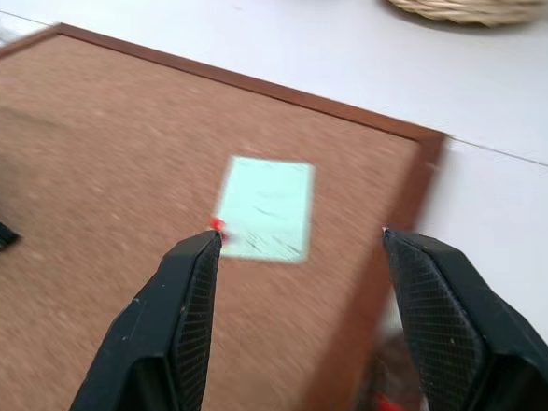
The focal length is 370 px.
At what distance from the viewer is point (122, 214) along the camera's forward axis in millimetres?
196

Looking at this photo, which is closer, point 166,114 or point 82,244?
point 82,244

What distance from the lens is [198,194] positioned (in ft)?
0.683

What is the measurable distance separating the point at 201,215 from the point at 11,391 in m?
0.109

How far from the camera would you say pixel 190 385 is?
0.068 m

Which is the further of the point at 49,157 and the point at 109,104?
the point at 109,104

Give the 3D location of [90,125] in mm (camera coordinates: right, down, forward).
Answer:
(-129, -56, 252)

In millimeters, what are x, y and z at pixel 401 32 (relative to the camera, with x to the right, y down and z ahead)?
(136, -184, 391)

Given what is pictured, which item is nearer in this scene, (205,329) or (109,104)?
(205,329)

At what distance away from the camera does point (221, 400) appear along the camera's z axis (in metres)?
0.134

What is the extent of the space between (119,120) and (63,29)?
0.186 meters

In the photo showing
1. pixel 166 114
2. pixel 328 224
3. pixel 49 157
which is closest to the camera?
pixel 328 224

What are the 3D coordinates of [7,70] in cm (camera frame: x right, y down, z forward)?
(-22.7, -11.5, 30.3)

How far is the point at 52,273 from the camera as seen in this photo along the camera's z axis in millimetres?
169

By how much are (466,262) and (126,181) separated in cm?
18.9

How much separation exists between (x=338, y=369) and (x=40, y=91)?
296 millimetres

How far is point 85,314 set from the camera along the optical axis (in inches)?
6.12

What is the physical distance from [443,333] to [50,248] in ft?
0.592

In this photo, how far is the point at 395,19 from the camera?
41.5cm

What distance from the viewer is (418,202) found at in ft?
0.677

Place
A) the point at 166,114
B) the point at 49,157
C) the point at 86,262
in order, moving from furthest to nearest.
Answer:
the point at 166,114, the point at 49,157, the point at 86,262

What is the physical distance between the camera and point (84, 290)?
163mm

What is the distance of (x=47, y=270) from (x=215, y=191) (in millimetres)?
93
